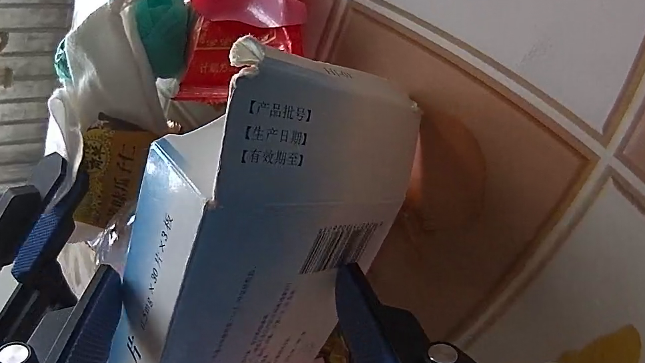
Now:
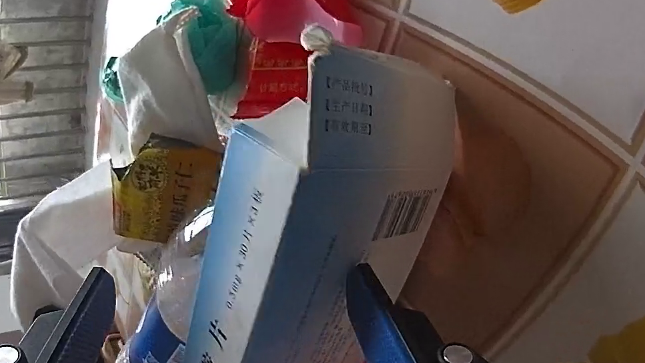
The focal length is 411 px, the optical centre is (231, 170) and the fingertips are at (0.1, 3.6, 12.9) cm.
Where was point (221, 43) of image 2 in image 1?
[170, 22]
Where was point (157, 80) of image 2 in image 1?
[103, 59]
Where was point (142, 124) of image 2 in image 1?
[87, 104]
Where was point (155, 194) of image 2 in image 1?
[96, 175]
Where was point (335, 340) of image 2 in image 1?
out of view
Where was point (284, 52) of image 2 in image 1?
[228, 31]
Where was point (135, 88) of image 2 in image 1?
[81, 68]
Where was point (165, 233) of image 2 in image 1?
[105, 218]
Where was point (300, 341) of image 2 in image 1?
out of view
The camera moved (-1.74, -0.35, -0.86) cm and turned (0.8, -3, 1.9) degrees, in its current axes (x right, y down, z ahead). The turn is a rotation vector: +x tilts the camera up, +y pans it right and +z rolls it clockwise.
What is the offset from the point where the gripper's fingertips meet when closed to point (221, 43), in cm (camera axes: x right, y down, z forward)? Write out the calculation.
Same point in image 1: (170, 22)
Lens distortion: too large to triangulate
Estimated depth ≈ 20.3 cm
Right of the camera ≈ -0.5 cm
Down from the camera ≈ -6.5 cm
Offset = (right, down, depth) - fingertips = (-0.5, -6.5, 20.3) - (0.1, 3.6, 12.9) = (-0.6, -10.1, 7.4) cm
Would the fingertips close on that exact spot? no
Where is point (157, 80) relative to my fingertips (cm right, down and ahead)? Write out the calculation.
Same point in image 1: (103, 59)
Lens distortion: too large to triangulate
Estimated depth ≈ 19.5 cm
Right of the camera ≈ -3.6 cm
Down from the camera ≈ -4.4 cm
Offset = (right, down, depth) - fingertips = (-3.6, -4.4, 19.5) - (0.1, 3.6, 12.9) = (-3.7, -8.0, 6.6) cm
Would the fingertips close on that exact spot? no
